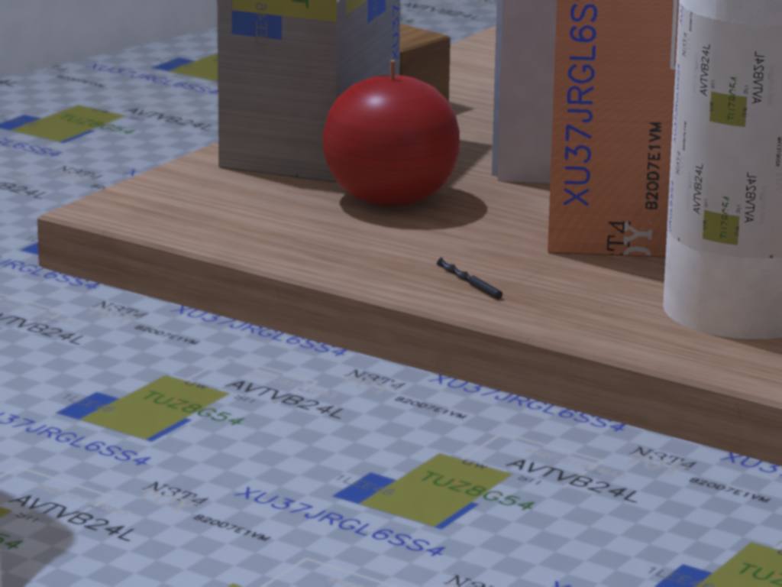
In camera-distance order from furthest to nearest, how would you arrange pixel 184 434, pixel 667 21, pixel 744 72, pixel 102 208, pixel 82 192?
pixel 82 192 → pixel 184 434 → pixel 102 208 → pixel 667 21 → pixel 744 72

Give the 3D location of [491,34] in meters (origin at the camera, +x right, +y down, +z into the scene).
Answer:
(0.064, -0.165, 1.751)

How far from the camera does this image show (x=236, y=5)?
4.781 feet

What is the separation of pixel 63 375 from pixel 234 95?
1.688 m

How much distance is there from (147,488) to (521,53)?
1472 millimetres

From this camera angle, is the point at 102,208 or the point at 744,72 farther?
the point at 102,208

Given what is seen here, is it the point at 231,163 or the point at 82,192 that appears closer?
the point at 231,163

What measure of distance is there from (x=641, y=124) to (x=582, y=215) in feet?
0.183

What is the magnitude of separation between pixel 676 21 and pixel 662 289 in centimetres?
12.9

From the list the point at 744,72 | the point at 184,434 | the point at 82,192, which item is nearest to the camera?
the point at 744,72

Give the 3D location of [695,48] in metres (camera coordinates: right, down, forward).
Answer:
(0.138, -0.111, 1.241)

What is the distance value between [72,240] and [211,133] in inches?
101.14

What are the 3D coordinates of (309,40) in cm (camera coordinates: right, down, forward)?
(-4.3, -13.4, 144.9)

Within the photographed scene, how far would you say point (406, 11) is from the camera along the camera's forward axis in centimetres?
460.2

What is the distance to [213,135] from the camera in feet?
12.992

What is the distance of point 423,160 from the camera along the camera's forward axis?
1407mm

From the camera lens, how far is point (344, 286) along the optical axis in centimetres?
133.0

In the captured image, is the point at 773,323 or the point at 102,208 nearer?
the point at 773,323

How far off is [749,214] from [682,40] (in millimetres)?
85

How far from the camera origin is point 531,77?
4.784 feet

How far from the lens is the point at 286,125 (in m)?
1.471

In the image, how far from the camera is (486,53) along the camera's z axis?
5.606 feet

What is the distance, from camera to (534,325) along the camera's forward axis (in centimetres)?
128.6
